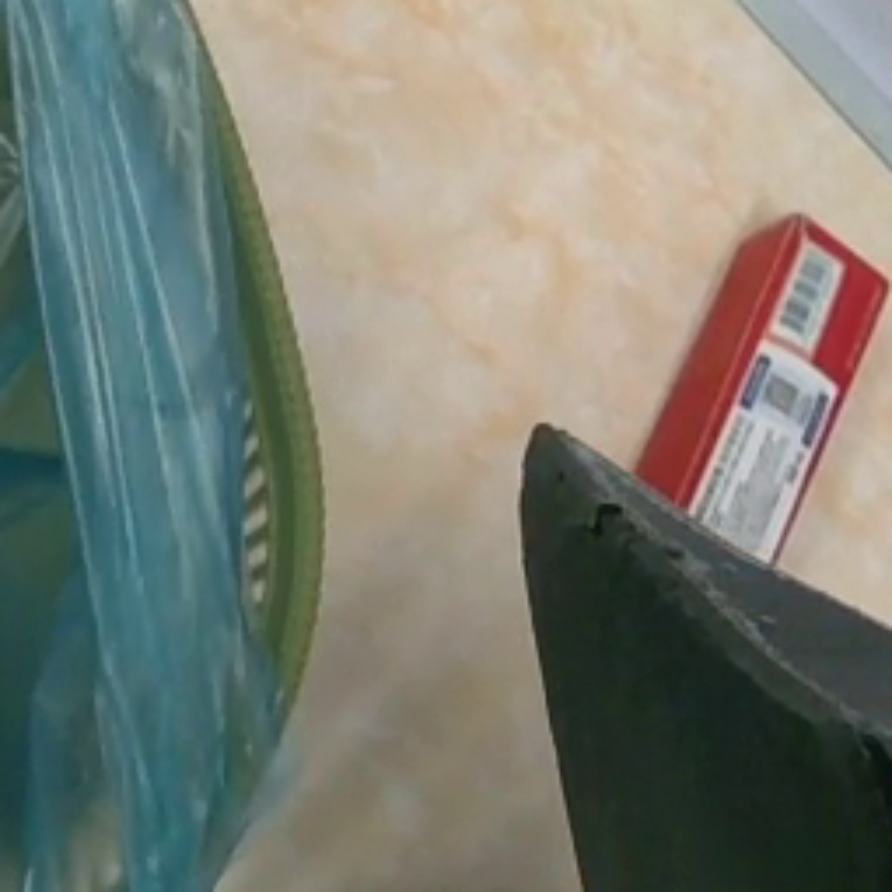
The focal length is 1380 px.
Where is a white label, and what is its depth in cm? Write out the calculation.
Position in the image: (767, 446)
Edge pixels: (721, 432), (808, 468)
Size in the image = sqrt((808 - 721)^2 + (468 - 432)^2) = 94 px
True size ≈ 3.6 cm
Distance = focal length * true size / size in the image = 1380 * 3.6 / 94 = 52.9 cm
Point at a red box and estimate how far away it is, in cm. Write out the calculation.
Position in the image: (767, 376)
Edge pixels: (695, 346), (837, 413)
Size in the image = sqrt((837 - 695)^2 + (413 - 346)^2) = 157 px
True size ≈ 5.9 cm
Distance = focal length * true size / size in the image = 1380 * 5.9 / 157 = 51.9 cm
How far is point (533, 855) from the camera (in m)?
0.497
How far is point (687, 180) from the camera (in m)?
0.588
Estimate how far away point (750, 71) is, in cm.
60.9
